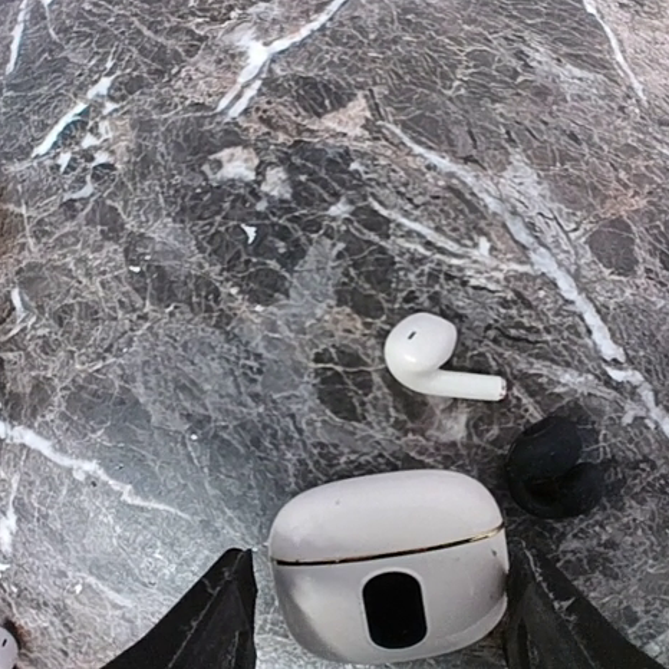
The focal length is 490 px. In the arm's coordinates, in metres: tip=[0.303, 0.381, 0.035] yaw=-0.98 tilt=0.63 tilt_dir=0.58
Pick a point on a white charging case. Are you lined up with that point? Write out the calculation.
White charging case: pixel (391, 531)
Where the gripper would land, going straight down: (381, 575)
Offset right in the image ≈ 0.002 m
Offset up in the image ≈ 0.010 m
Image right, in the arm's axes = (cos(yaw), sin(yaw)) = (cos(-0.98), sin(-0.98)) = (0.557, -0.830)
Image up, in the arm's axes = (-sin(yaw), cos(yaw)) = (0.830, 0.557)
Move = offset right · image right + offset up · image up = 0.002 · (0.557, -0.830) + 0.010 · (0.830, 0.557) = (0.009, 0.004) m
New position = tip + move = (0.303, 0.381) + (0.009, 0.004) = (0.312, 0.385) m
Length of the move = √(0.009² + 0.004²) = 0.010 m
Lined up (within 0.02 m)? 0.010 < 0.02, so yes
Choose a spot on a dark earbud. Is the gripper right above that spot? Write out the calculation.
Dark earbud: pixel (554, 468)
Where the gripper would land, going straight down: (381, 575)
Offset right in the image ≈ 0.040 m
Offset up in the image ≈ 0.022 m
Image right, in the arm's axes = (cos(yaw), sin(yaw)) = (cos(-0.98), sin(-0.98)) = (0.557, -0.830)
Image up, in the arm's axes = (-sin(yaw), cos(yaw)) = (0.830, 0.557)
Move = offset right · image right + offset up · image up = 0.040 · (0.557, -0.830) + 0.022 · (0.830, 0.557) = (0.041, -0.021) m
New position = tip + move = (0.303, 0.381) + (0.041, -0.021) = (0.344, 0.360) m
Length of the move = √(0.041² + (-0.021)²) = 0.046 m
Lined up (within 0.02 m)? 0.046 ≥ 0.02, so no
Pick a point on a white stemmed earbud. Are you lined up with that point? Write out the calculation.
White stemmed earbud: pixel (438, 365)
Where the gripper would land, going straight down: (381, 575)
Offset right in the image ≈ 0.013 m
Offset up in the image ≈ 0.046 m
Image right, in the arm's axes = (cos(yaw), sin(yaw)) = (cos(-0.98), sin(-0.98)) = (0.557, -0.830)
Image up, in the arm's axes = (-sin(yaw), cos(yaw)) = (0.830, 0.557)
Move = offset right · image right + offset up · image up = 0.013 · (0.557, -0.830) + 0.046 · (0.830, 0.557) = (0.045, 0.015) m
New position = tip + move = (0.303, 0.381) + (0.045, 0.015) = (0.348, 0.396) m
Length of the move = √(0.045² + 0.015²) = 0.047 m
Lined up (within 0.02 m)? 0.047 ≥ 0.02, so no
